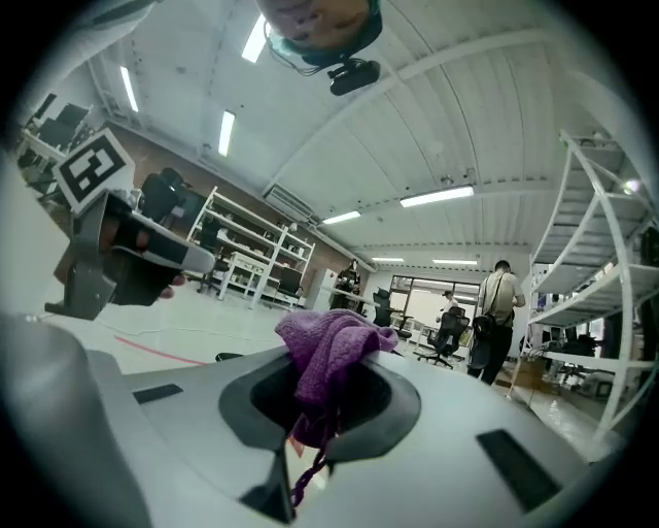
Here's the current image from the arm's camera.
**what depth is the spot at pixel (418, 143) at**
1.62 meters

**ok so the spot at pixel (298, 157) and the spot at pixel (261, 170), which one is further away from the camera in this shot**
the spot at pixel (261, 170)

**Tell me the distance between the camera and the spot at pixel (345, 145).**
2.07 meters

